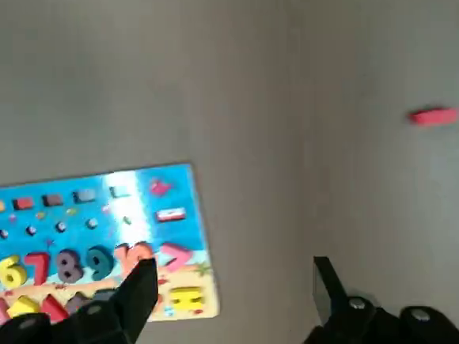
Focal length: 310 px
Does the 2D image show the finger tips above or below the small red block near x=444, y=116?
below
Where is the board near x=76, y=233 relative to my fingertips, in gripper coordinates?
left: 19.3 cm / down: 5.5 cm / forward: 18.2 cm
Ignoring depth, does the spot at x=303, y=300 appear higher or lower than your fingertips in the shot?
lower
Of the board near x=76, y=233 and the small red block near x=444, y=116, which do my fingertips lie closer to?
the small red block
